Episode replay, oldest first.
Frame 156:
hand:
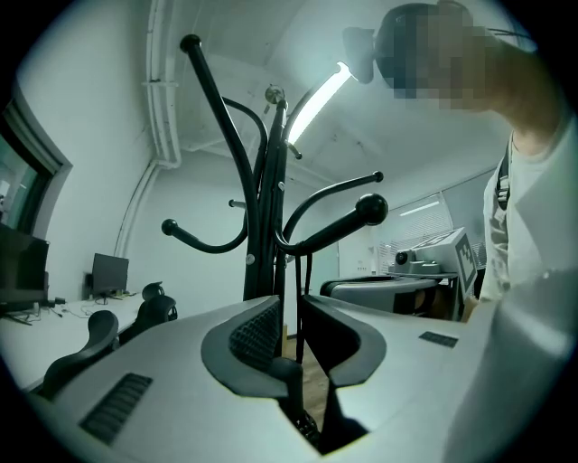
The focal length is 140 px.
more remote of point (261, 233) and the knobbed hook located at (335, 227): point (261, 233)
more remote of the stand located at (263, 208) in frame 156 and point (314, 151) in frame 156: point (314, 151) in frame 156
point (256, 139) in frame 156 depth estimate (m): 2.35
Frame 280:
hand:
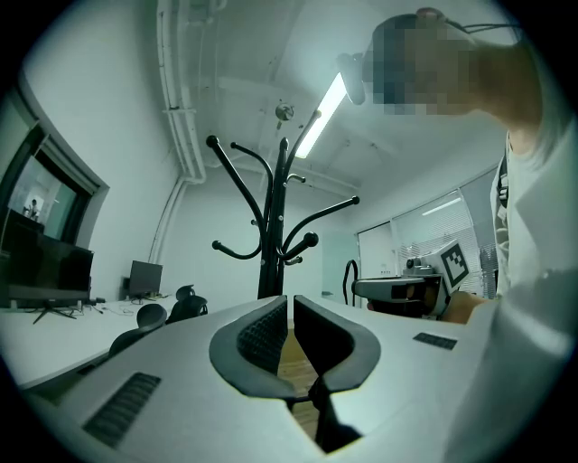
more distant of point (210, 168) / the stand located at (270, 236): point (210, 168)
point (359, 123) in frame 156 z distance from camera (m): 1.89
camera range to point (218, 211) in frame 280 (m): 2.40
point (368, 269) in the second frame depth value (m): 2.80
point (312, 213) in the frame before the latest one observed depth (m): 3.35
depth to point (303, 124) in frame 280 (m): 2.03
